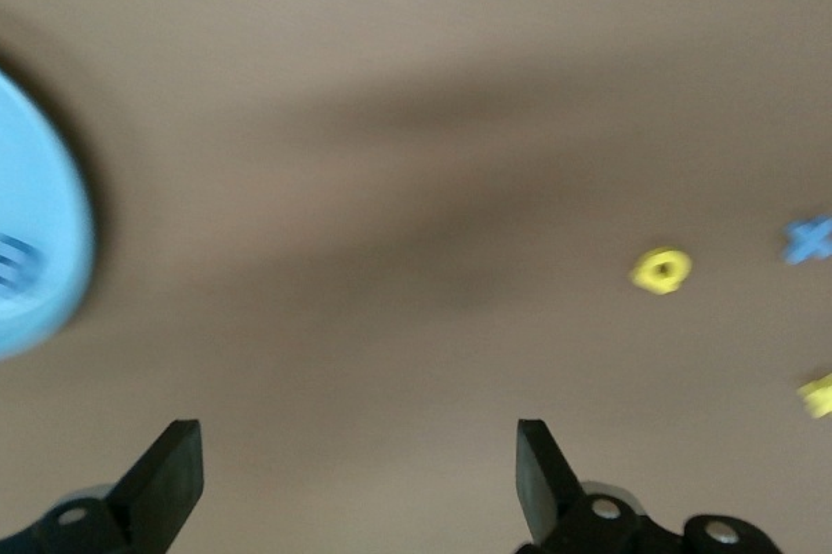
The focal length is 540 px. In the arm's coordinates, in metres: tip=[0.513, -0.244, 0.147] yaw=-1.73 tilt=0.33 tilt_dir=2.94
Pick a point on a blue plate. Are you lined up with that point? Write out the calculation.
Blue plate: pixel (21, 219)
Where the gripper would land: (379, 227)
Error right in the image: about -0.200 m
Error up in the image: about 0.012 m
Image right, in the arm's axes = (cos(yaw), sin(yaw)) = (cos(-1.73), sin(-1.73)) = (-0.159, -0.987)
Image up, in the arm's axes = (-sin(yaw), cos(yaw)) = (0.987, -0.159)
Move = error right * image right + error up * image up = -0.200 * (-0.159, -0.987) + 0.012 * (0.987, -0.159) = (0.044, 0.195) m
New position = tip + move = (0.513, -0.244) + (0.044, 0.195) = (0.557, -0.049) m
Distance to move = sqrt(0.044^2 + 0.195^2) = 0.200 m
Lined up (within 0.02 m)? 0.200 >= 0.02, so no
